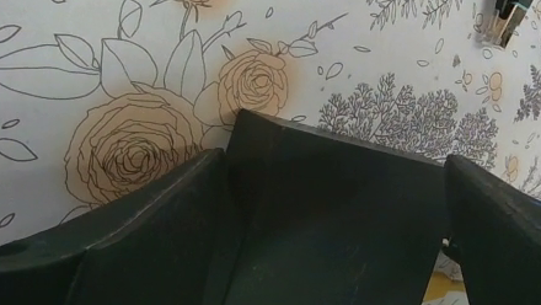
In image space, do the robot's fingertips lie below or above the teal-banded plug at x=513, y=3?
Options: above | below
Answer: below
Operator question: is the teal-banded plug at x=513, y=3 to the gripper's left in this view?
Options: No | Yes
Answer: No
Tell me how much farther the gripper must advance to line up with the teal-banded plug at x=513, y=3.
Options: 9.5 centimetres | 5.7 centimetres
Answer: 9.5 centimetres
